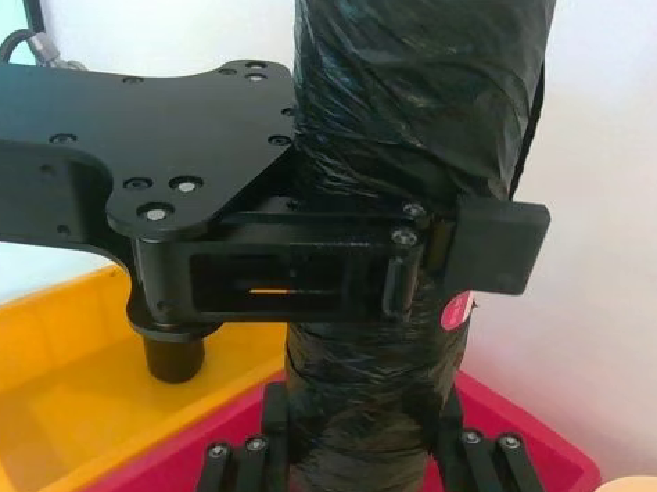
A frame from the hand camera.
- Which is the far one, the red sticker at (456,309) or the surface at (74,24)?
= surface at (74,24)
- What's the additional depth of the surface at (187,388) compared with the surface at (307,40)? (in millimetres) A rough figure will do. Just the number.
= 317
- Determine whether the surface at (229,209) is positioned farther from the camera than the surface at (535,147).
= No.
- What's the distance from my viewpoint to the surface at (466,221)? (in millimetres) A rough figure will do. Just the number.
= 102
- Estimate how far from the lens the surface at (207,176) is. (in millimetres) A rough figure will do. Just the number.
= 105
